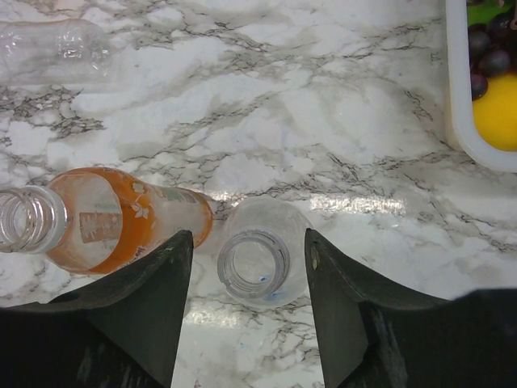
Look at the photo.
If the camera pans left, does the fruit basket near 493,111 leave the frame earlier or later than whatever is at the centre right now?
Earlier.
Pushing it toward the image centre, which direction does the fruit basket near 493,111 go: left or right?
Left.
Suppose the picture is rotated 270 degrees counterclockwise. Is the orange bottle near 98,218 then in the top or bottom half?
Top.
